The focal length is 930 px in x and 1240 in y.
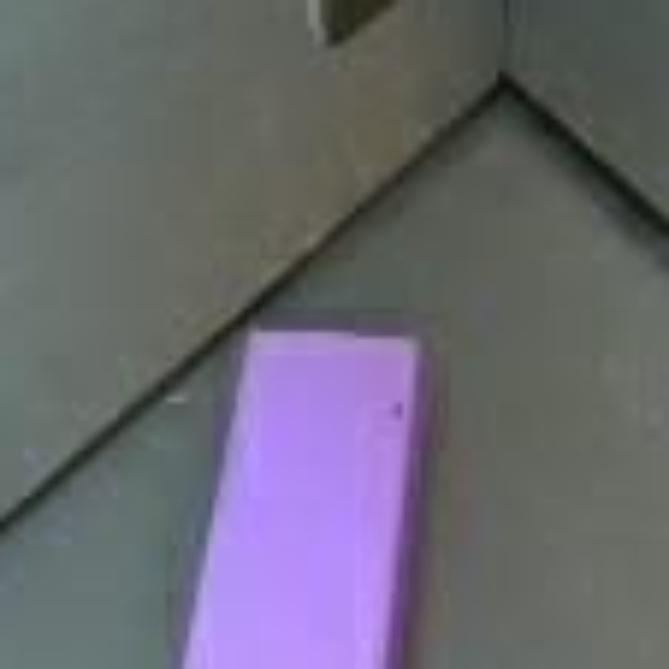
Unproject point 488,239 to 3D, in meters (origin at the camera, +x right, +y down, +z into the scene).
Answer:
(0.063, -0.029, 0.372)

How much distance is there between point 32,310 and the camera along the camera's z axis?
13.17 inches

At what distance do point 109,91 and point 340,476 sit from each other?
136 millimetres

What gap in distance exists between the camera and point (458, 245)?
373 millimetres

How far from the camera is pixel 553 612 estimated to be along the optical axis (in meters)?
0.295

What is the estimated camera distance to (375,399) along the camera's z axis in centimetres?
30.1

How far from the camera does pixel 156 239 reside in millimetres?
349

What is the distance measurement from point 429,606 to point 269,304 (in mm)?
115

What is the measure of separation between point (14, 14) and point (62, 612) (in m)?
0.150

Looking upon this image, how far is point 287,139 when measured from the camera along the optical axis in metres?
0.366

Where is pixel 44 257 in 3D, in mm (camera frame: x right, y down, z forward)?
(-97, -20, 335)

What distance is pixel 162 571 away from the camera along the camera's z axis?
32.4cm

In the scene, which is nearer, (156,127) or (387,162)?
(156,127)

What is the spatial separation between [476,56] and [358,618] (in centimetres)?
20.7

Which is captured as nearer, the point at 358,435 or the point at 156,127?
the point at 358,435

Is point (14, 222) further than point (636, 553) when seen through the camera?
Yes

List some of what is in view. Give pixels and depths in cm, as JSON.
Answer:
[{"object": "purple block", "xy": [287, 666], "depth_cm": 26.3}]

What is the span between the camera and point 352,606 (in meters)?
0.269
